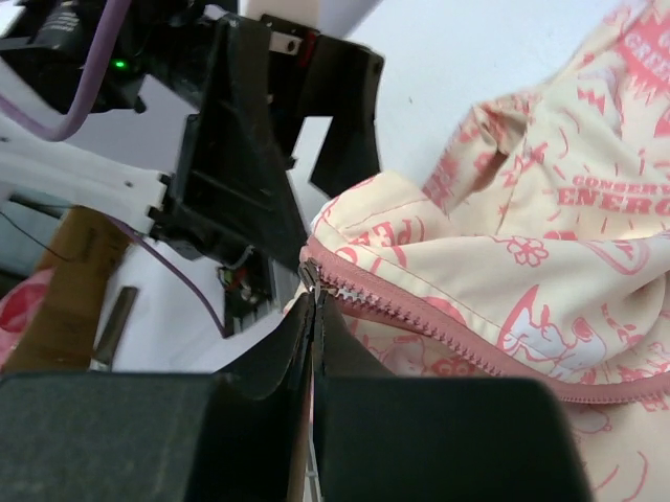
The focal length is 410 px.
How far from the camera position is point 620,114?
0.859 feet

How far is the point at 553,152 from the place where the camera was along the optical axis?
0.254 metres

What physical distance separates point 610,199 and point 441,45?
1.071 feet

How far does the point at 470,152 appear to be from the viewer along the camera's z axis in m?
0.341

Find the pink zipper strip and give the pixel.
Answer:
(450,340)

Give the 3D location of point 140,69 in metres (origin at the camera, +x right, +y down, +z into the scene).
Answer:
(-0.129, -0.125, 0.270)

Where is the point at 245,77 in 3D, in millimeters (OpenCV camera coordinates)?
(-42, -84, 190)

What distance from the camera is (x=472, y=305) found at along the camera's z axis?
0.164m

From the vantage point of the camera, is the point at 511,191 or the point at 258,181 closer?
the point at 258,181

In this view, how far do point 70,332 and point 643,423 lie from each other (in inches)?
45.78

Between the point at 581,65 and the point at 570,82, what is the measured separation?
2.7 centimetres

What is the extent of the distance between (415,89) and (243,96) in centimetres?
34.2

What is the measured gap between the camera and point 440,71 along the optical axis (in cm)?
46.1

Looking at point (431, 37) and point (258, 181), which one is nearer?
point (258, 181)

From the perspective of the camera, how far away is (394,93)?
507mm

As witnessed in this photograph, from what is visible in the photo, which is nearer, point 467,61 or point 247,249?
point 467,61

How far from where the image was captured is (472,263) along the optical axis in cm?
16.5

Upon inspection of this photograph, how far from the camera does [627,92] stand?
27.6cm
